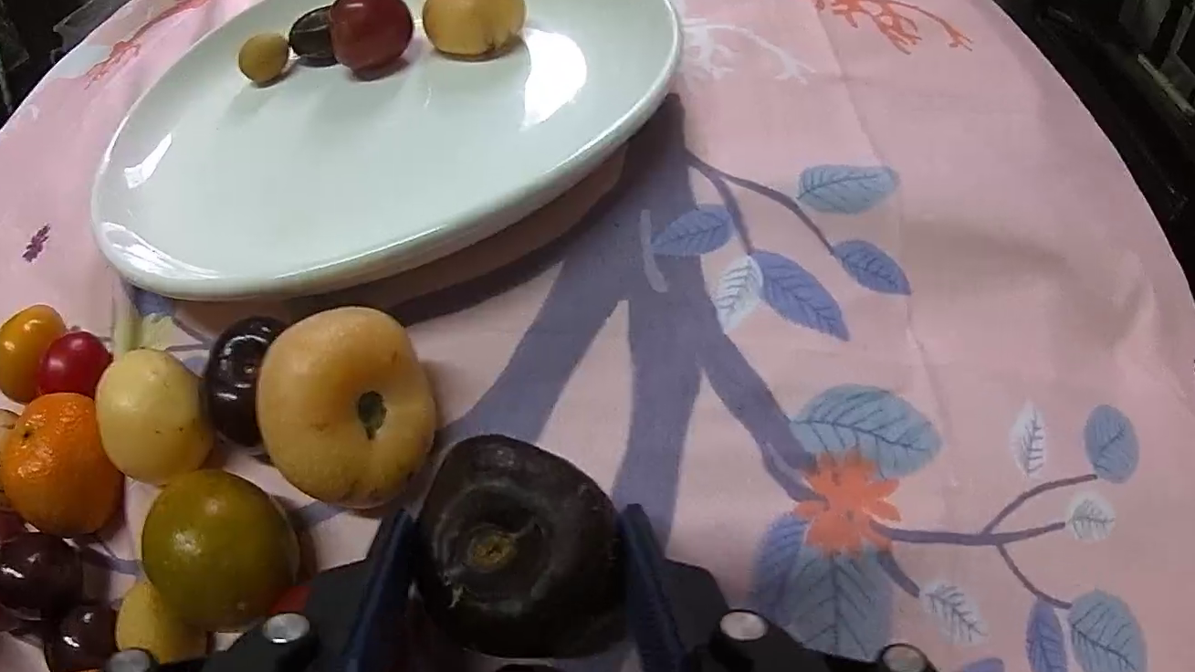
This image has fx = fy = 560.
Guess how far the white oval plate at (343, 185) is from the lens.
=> 19.0 cm
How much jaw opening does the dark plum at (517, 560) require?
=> 4.1 cm
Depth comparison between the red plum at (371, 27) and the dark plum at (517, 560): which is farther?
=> the red plum
